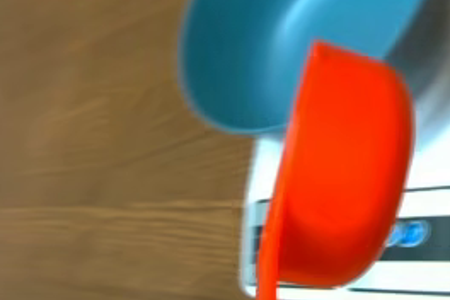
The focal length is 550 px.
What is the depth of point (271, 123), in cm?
34.1
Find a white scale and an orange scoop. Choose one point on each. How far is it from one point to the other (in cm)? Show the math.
White scale: pixel (425, 276), depth: about 28.4 cm
Orange scoop: pixel (345, 162), depth: about 11.7 cm
Offset across the image: about 8.3 cm
Depth offset = 28.4 - 11.7 = 16.7 cm
Total distance = sqrt(offset across the image^2 + depth offset^2) = sqrt(8.3^2 + 16.7^2) = 18.6 cm
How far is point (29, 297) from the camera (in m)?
0.536
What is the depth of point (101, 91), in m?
0.588
